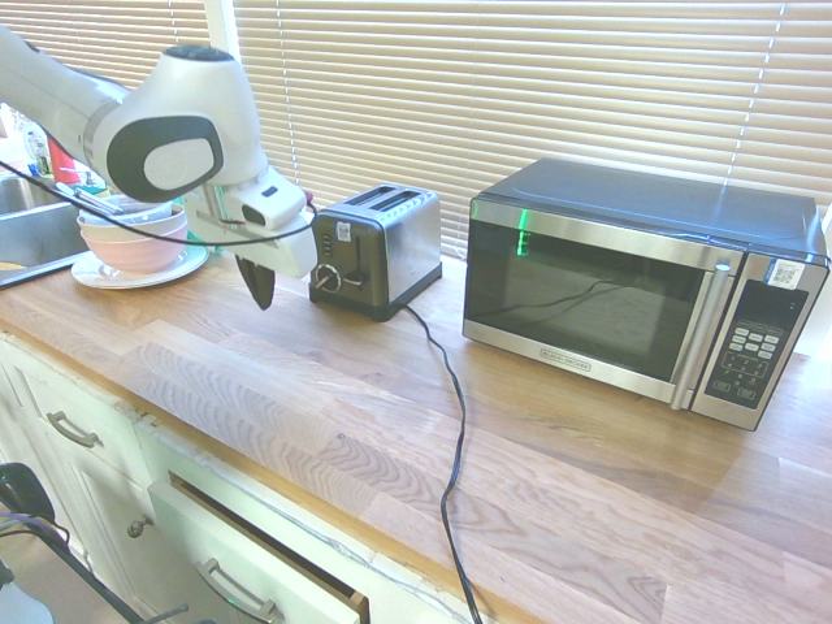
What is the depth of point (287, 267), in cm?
63.5
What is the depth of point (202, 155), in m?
0.51
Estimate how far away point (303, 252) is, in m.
0.62
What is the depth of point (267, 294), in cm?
72.5
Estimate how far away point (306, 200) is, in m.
0.61
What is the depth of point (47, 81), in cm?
49.5
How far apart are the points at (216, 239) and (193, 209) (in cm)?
4.7
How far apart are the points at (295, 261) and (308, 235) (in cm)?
3.5
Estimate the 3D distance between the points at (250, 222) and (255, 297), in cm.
16.2
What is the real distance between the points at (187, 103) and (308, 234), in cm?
18.8
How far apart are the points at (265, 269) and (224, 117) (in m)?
0.22
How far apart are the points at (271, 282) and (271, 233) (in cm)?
13.5
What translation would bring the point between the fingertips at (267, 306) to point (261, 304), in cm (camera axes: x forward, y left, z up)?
-1.7, 0.3, 0.2
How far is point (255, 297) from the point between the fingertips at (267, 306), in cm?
2.6
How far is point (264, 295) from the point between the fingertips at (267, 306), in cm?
3.5
